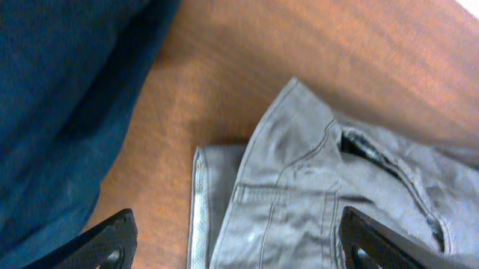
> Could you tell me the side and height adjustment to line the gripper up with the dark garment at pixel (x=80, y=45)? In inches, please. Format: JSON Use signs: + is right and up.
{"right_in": -3, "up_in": 2}
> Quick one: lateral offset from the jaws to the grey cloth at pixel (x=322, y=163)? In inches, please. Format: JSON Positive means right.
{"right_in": 2}
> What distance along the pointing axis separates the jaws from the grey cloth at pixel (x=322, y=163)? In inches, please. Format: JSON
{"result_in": 3}
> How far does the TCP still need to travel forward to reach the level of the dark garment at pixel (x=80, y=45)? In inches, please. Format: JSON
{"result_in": 3}
